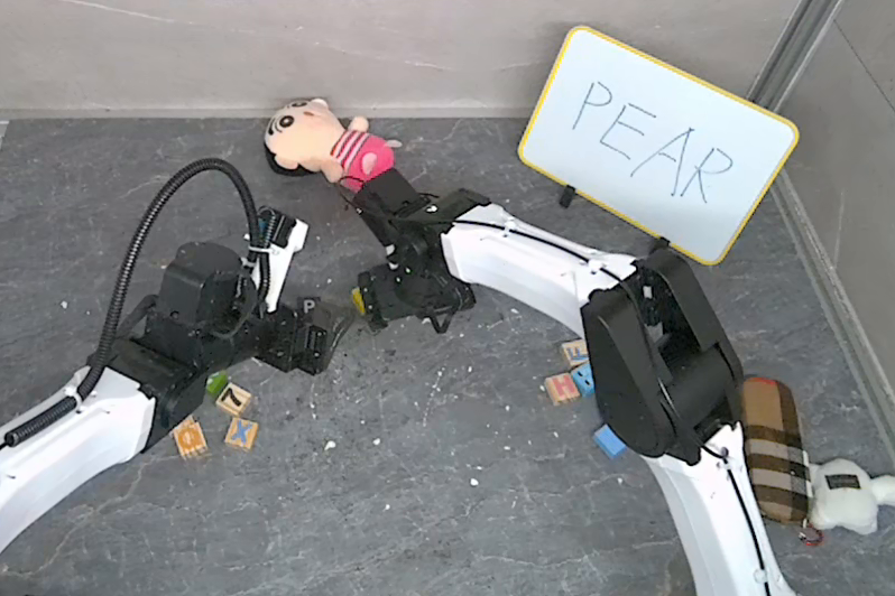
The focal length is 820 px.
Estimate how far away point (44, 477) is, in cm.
51.2
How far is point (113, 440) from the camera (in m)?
0.582
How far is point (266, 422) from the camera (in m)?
0.926
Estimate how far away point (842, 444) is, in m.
0.914
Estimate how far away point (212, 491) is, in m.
0.879
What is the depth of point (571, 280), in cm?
62.5
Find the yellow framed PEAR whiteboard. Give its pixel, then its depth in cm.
(695, 166), 101.9 cm
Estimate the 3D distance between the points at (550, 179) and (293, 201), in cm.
35.9
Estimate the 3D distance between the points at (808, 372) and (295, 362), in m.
0.636
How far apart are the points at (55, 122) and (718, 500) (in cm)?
99.3
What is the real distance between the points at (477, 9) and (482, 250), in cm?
51.8
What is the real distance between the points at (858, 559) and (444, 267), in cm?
53.7
